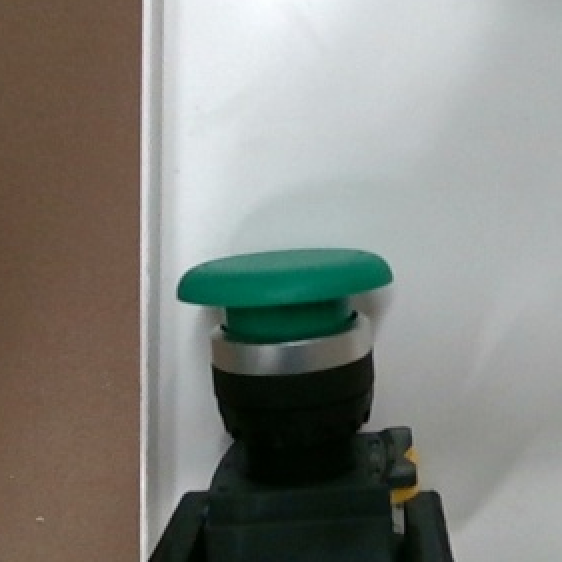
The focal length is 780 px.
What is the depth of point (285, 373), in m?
0.130
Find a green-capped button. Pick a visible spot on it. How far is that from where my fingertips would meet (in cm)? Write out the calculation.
Where the fingertips would meet: at (309, 531), depth ≈ 16.4 cm
Green-capped button: at (287, 295), depth ≈ 12.8 cm
Ahead = object depth - fingertip depth = 12.8 - 16.4 = -3.6 cm
Right of the fingertips ≈ -0.1 cm
Down from the fingertips ≈ -5.2 cm
Total distance = √(ahead² + right² + down²) = √((-3.6)² + (-0.1)² + (-5.2)²) = 6.3 cm
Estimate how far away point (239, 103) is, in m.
0.158
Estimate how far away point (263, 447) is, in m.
0.135
